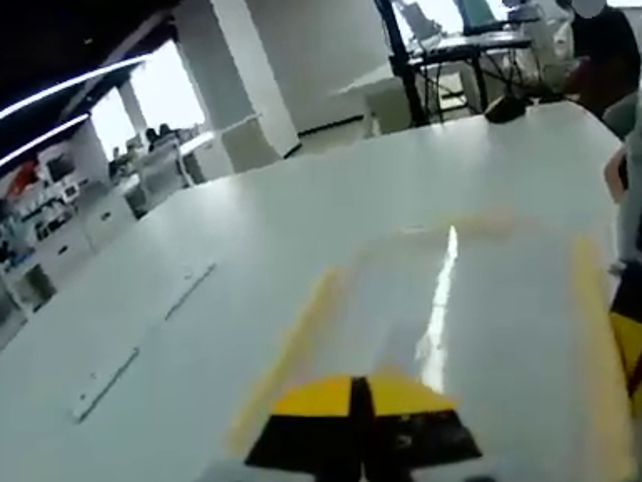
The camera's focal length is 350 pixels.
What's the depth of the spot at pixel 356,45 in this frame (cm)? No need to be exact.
426

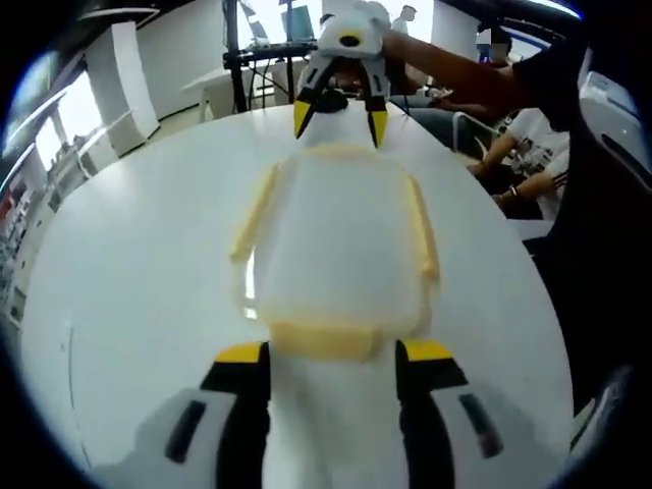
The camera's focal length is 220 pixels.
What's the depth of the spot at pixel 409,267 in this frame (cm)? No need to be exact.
16

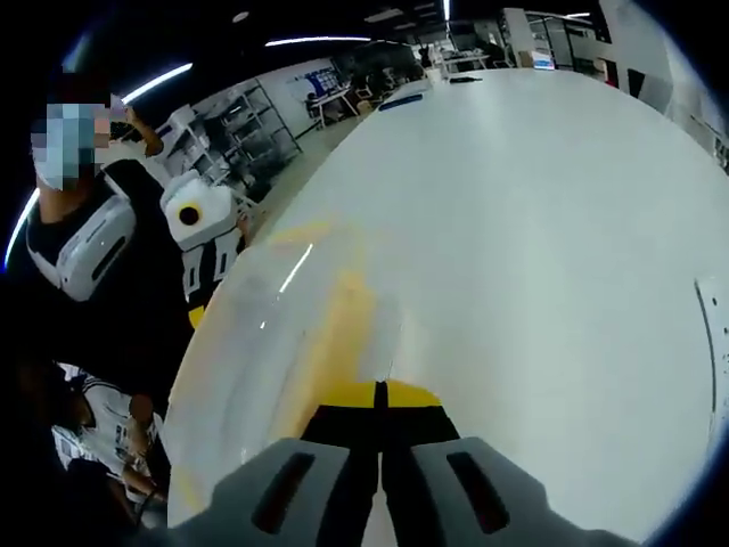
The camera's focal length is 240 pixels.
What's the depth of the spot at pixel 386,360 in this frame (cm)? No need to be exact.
17

